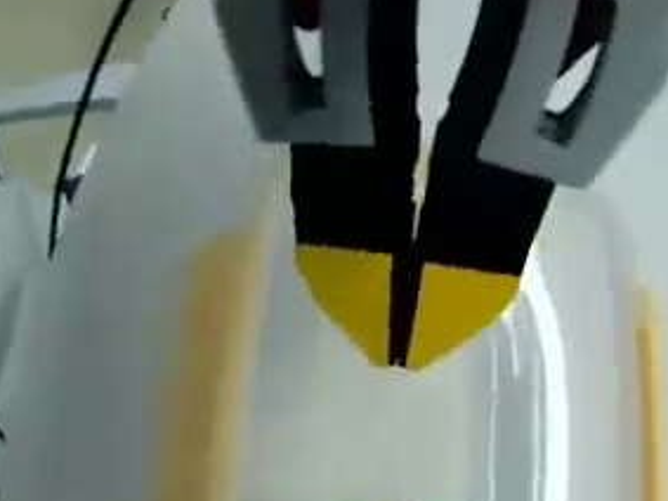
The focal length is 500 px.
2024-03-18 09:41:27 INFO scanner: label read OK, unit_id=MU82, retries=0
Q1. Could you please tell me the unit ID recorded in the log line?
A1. The unit ID in the log line is MU82.

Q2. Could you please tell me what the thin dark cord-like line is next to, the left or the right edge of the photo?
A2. The thin dark line is near the left edge of the photo.

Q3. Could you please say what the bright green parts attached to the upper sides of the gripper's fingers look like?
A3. Those parts are actually grey rather than bright green, and each has an elongated opening in it.

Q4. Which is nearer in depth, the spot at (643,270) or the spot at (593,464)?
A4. spot at (593,464)

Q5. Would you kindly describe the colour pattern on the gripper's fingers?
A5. The fingers are black with a solid yellow section at each tip.

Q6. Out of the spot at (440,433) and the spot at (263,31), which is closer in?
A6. spot at (263,31)

